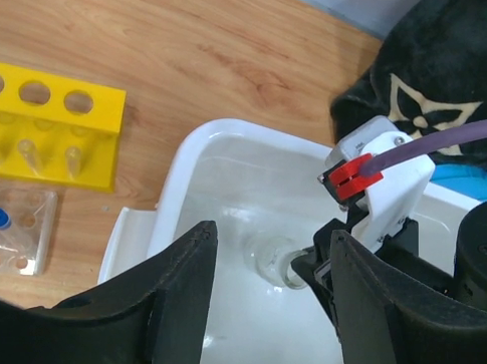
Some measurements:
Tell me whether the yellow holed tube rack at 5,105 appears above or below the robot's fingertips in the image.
The yellow holed tube rack at 5,105 appears above the robot's fingertips in the image.
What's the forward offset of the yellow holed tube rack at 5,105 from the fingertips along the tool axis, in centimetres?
15.2 centimetres or so.
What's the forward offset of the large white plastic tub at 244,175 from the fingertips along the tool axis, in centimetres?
16.6 centimetres or so.
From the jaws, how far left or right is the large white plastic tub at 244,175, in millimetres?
31 millimetres to the left.
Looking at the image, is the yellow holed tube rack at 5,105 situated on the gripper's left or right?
left
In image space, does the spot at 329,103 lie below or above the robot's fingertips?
The spot at 329,103 appears above the robot's fingertips in the shot.
